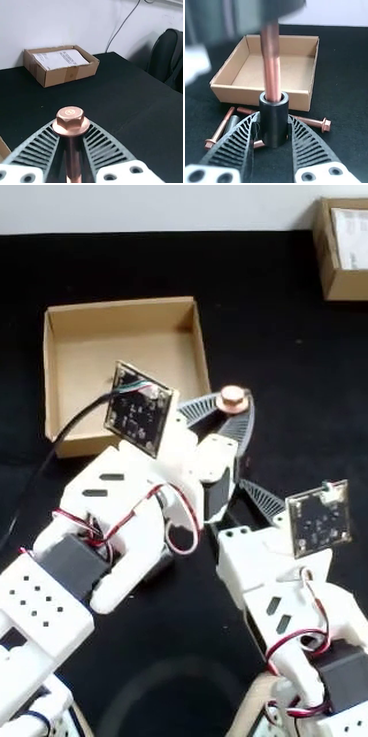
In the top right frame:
| range delta the point at x=255, y=75 minus the dark cylinder located at x=232, y=122 | 94mm |
| range delta the point at x=312, y=19 minus the loose bolts located at x=309, y=122 | 212mm |
| range delta the point at x=357, y=37 minus the point at x=327, y=132 | 163mm |
